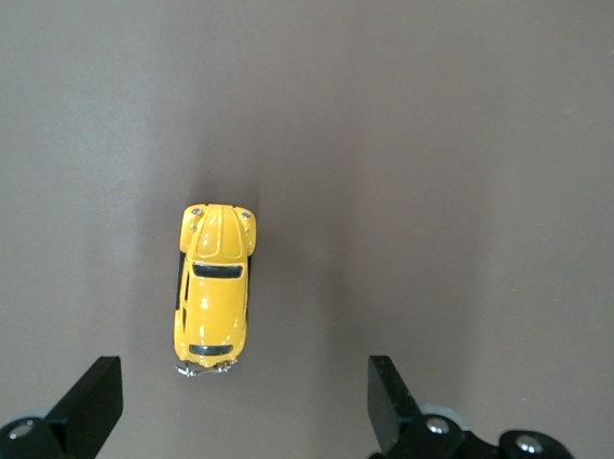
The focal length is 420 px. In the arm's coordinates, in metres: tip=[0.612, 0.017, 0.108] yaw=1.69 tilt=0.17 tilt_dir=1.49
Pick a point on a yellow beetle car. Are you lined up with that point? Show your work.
Yellow beetle car: at (217, 232)
Going straight down, the gripper lands at: (230, 292)
Error right in the image ≈ -0.006 m
Error up in the image ≈ 0.035 m
Image right, in the arm's axes = (cos(yaw), sin(yaw)) = (cos(1.69), sin(1.69)) = (-0.119, 0.993)
Image up, in the arm's axes = (-sin(yaw), cos(yaw)) = (-0.993, -0.119)
Move = error right × image right + error up × image up = -0.006 × (-0.119, 0.993) + 0.035 × (-0.993, -0.119) = (-0.034, -0.010) m
Goal = tip + move = (0.612, 0.017) + (-0.034, -0.010) = (0.578, 0.007) m
Length of the move = √((-0.034)² + (-0.010)²) = 0.035 m
Lined up (within 0.02 m)? 0.035 ≥ 0.02, so no
